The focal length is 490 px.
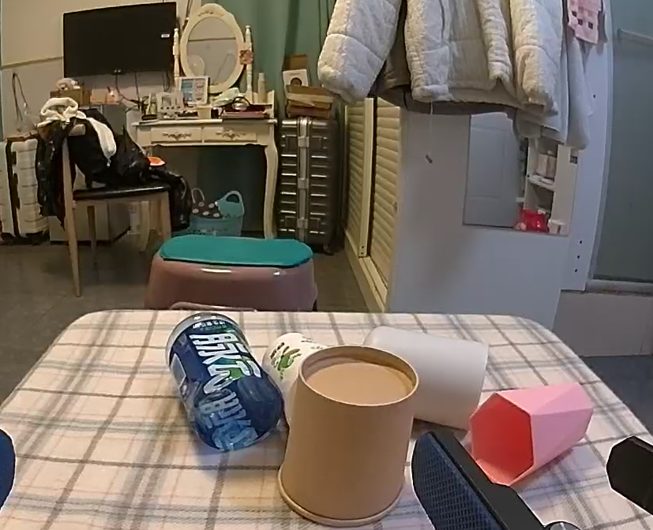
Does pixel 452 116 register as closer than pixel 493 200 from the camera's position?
Yes

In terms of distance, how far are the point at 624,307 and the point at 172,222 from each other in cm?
182.3

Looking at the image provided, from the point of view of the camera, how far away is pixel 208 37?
100.65 inches

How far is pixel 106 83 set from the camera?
2.64 m

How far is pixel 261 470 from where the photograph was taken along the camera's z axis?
0.32 meters

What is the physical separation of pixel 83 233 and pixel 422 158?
1.86 metres

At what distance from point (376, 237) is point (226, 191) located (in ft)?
3.30

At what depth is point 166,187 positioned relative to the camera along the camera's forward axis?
6.024ft

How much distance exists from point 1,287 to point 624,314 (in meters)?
2.67

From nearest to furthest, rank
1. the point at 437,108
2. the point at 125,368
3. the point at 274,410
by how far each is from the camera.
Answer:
the point at 274,410 < the point at 125,368 < the point at 437,108

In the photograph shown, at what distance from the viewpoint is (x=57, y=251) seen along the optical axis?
94.91 inches

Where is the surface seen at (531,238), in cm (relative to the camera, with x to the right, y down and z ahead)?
(65.7, -8.9, 145.3)

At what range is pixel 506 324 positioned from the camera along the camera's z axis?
589 millimetres

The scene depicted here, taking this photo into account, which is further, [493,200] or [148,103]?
[148,103]

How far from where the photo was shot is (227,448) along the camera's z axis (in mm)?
330

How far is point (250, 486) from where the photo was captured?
11.87 inches

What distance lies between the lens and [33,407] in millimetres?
346

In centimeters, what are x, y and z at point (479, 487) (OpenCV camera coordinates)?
(3.3, 4.3, 8.8)

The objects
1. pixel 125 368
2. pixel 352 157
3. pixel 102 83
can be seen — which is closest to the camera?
pixel 125 368

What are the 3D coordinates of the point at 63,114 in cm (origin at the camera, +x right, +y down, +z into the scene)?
(-103.5, -63.7, 170.3)

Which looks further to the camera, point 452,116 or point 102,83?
point 102,83

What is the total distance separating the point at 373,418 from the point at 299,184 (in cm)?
228.0

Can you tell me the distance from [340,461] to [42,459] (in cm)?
21.6
